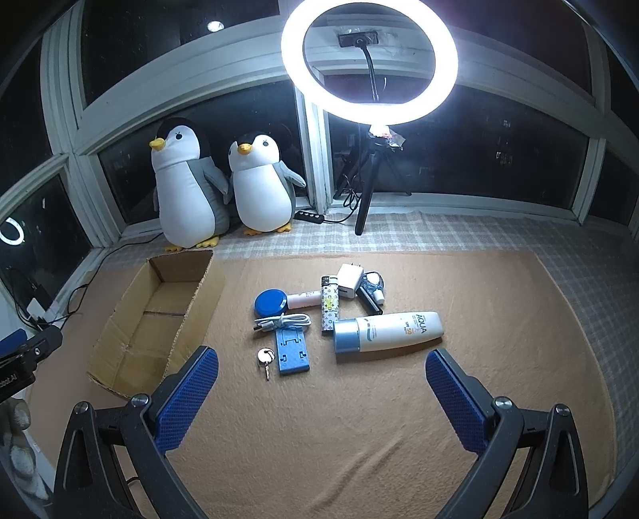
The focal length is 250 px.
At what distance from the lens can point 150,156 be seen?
19.68 inches

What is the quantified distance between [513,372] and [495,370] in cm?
3.3

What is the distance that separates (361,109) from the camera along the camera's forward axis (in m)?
0.34

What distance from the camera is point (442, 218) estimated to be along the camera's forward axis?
51.8cm

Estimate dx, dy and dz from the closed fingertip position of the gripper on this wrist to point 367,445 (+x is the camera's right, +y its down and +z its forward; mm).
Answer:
(48, 142, 86)

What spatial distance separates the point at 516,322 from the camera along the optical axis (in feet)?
0.96

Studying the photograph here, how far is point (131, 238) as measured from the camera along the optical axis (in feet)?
2.05

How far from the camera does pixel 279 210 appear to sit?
48.5cm

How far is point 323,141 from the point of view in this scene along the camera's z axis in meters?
0.46

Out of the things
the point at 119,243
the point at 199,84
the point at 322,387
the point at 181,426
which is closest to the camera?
the point at 181,426

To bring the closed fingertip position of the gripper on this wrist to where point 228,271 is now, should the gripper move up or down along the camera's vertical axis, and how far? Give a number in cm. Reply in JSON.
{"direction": "up", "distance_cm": 4.8}

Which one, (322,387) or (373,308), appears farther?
(373,308)

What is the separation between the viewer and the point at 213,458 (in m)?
0.21

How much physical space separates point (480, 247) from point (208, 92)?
65.9 centimetres

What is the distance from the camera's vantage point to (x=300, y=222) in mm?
549

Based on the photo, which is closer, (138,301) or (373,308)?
(373,308)

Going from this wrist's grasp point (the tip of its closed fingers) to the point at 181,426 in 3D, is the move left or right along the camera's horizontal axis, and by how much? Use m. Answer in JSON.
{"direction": "left", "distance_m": 0.053}

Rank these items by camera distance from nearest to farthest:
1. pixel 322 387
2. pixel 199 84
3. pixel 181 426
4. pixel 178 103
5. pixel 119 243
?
pixel 181 426 < pixel 322 387 < pixel 199 84 < pixel 178 103 < pixel 119 243

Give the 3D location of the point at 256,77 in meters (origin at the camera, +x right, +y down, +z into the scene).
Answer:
(-0.126, -0.394, 0.354)

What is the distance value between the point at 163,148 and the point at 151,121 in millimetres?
169

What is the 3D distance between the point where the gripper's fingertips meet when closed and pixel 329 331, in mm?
200

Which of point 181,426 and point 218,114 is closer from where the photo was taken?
point 181,426

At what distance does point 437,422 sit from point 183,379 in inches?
10.34

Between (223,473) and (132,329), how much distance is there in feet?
0.98

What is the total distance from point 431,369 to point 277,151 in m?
0.46

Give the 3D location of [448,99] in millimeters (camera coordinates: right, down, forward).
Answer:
(286, -399, 389)

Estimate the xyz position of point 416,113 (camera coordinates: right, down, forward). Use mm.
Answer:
(154, -264, 313)
